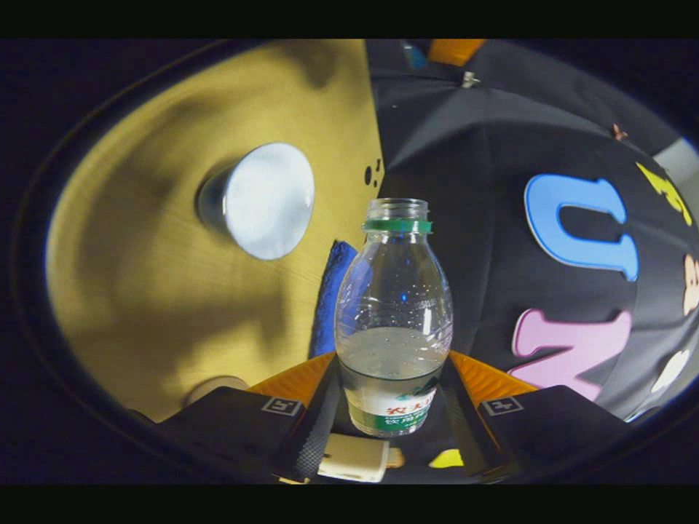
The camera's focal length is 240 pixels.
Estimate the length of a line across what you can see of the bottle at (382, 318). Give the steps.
True size ≈ 5.8 cm
Endpoints: (335, 318), (452, 318)
Size in pixels = 452 - 335 = 117 px
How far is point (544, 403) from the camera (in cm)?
6.8
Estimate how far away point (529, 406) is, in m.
0.069
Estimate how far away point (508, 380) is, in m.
0.099
